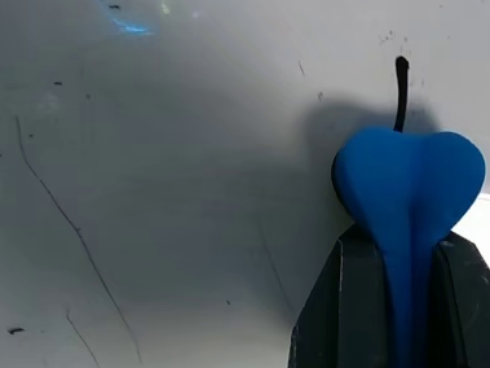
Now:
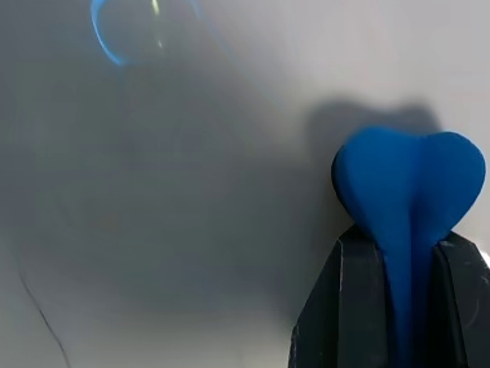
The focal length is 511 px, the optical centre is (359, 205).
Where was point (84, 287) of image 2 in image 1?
[132, 198]
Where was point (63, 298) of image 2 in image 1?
[113, 210]
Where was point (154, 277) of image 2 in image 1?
[197, 185]
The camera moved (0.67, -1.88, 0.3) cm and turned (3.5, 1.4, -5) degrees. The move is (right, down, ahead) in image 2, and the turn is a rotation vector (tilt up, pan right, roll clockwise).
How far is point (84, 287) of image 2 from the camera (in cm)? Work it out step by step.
Same point in image 1: (132, 198)
Lens distortion: small
Without the rotation = (132, 198) rotated by (-3.5, -1.4, 5) degrees = (117, 209)
Shift in y = 209 − 287 = -78 px
Pixels from centre = 209 − 205 = 4 px
Depth = (focal length × move down − pixels from centre × move ahead) ÷ shift = (511 × (-1.88) − 4 × 0.3) ÷ (-78) = (-960.68 − 1.2) ÷ (-78) = -961.88 ÷ (-78) = 12.3 cm
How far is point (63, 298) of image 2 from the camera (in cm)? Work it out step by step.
Same point in image 1: (113, 210)
Lens distortion: small
Without the rotation = (113, 210) rotated by (-3.5, -1.4, 5) degrees = (96, 219)
Shift in y = 219 − 298 = -79 px
Pixels from centre = 219 − 205 = 14 px
Depth = (focal length × move down − pixels from centre × move ahead) ÷ shift = (511 × (-1.88) − 14 × 0.3) ÷ (-79) = (-960.68 − 4.2) ÷ (-79) = -964.88 ÷ (-79) = 12.2 cm
